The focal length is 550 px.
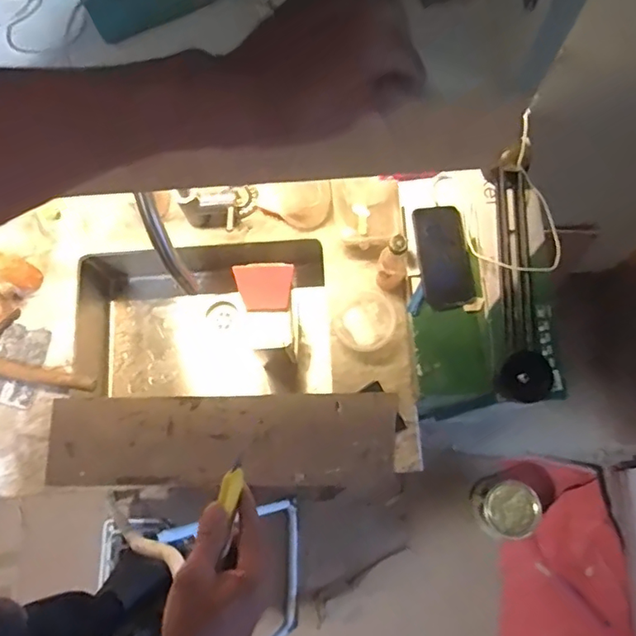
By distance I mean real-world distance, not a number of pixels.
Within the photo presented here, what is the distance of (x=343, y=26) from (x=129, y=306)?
1.096 m

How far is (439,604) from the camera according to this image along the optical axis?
1.731m

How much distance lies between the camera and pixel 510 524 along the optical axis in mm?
1644

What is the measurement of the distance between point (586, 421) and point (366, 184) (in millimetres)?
1179

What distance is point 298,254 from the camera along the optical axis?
1.276 m

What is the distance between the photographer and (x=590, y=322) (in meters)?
1.755

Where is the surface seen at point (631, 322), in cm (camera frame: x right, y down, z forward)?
(94.5, 1.4, 165.2)

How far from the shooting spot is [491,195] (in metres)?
0.925

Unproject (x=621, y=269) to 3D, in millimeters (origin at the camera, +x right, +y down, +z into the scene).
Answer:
(953, -152, 1720)

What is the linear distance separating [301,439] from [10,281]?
63.2cm

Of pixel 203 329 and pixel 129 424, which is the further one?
pixel 203 329

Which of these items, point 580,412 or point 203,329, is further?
point 580,412

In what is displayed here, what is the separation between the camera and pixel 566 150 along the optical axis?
142.9cm

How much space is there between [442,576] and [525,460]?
45.4 centimetres

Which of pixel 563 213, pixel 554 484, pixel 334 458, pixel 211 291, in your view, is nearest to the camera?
pixel 334 458

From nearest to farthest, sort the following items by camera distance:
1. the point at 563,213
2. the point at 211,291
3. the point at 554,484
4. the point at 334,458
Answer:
the point at 334,458
the point at 211,291
the point at 563,213
the point at 554,484

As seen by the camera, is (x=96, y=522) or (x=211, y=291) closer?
(x=211, y=291)

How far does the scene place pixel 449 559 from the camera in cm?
172.2

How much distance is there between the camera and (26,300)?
3.534 feet

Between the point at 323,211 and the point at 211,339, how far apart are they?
17.36 inches

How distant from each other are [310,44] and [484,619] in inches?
72.34

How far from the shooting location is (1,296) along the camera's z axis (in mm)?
1054

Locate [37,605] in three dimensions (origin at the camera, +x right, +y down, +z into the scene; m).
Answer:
(-0.483, 0.496, 0.943)
